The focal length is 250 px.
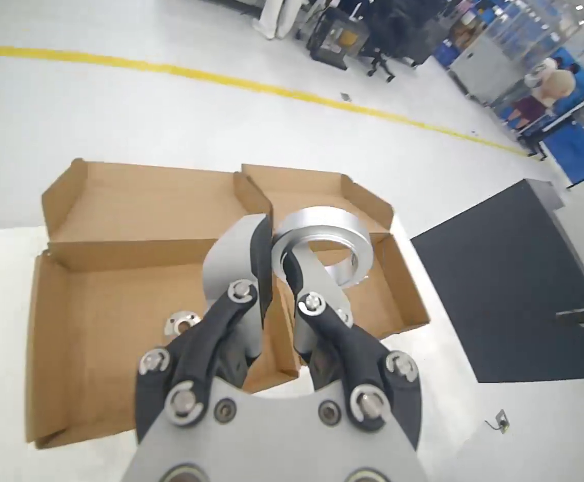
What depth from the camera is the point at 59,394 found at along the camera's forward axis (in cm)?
25.2

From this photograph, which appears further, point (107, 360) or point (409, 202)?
point (409, 202)

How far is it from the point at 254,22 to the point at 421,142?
223.0 centimetres

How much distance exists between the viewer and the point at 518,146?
5205 mm

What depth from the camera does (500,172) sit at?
3.904m

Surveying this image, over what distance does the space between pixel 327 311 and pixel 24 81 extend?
194.8 cm

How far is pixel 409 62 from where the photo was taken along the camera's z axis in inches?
162.29

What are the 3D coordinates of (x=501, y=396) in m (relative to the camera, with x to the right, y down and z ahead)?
(1.487, 1.102, 1.695)

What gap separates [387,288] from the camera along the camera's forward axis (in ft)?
1.962

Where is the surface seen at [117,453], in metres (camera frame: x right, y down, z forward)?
(-0.219, 0.268, 0.275)

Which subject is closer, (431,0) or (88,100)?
(88,100)

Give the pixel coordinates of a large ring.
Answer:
(325,218)

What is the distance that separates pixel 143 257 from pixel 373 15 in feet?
11.894

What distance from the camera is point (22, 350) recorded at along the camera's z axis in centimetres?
27.5

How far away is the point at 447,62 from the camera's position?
5062mm

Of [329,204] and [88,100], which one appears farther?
[88,100]

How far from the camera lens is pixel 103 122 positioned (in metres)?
1.208

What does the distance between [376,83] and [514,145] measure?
13.703 ft
